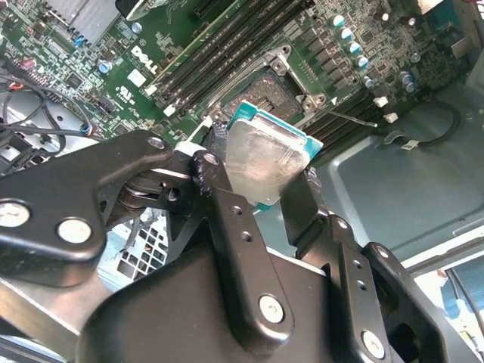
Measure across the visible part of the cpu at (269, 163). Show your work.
Physical span ≈ 3.9 cm
Endpoints: (227, 140), (294, 177)
Span in pixels = √((294 − 227)² + (177 − 140)²) = 77 px
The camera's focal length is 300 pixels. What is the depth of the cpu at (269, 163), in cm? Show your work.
Distance from the camera = focal length × physical span ÷ span in pixels = 300 × 3.9 ÷ 77 = 15.2 cm
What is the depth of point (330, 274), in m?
0.091
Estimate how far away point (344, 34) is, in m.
0.237
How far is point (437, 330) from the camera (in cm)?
8.5
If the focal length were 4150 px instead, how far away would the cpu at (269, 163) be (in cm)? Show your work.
Distance from the camera = focal length × physical span ÷ span in pixels = 4150 × 3.9 ÷ 77 = 210.2 cm
